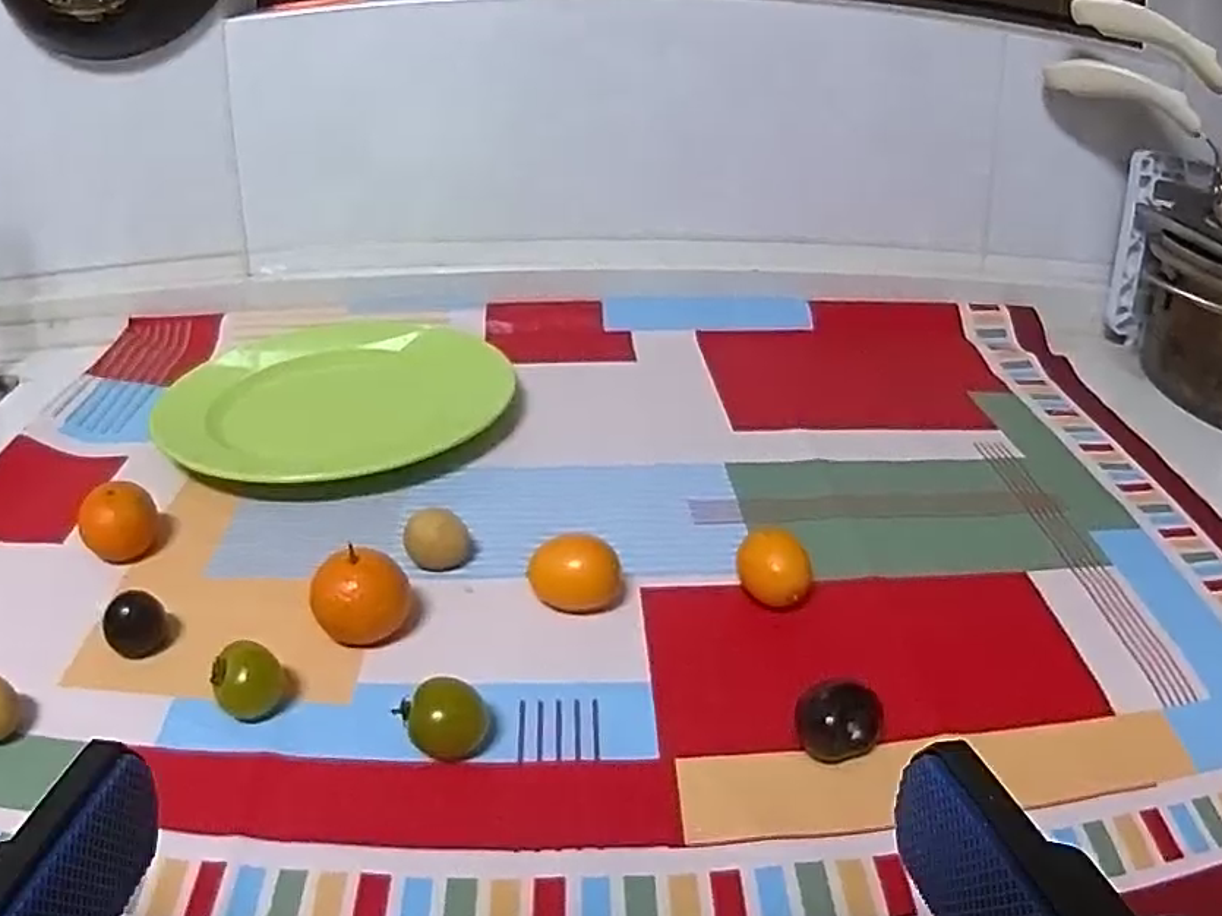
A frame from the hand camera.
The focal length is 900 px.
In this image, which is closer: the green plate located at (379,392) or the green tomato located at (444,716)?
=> The green tomato.
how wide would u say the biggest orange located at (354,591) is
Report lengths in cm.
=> About 4.0 centimetres.
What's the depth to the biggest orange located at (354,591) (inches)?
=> About 13.3 inches.
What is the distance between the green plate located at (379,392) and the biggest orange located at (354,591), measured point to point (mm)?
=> About 233 millimetres.
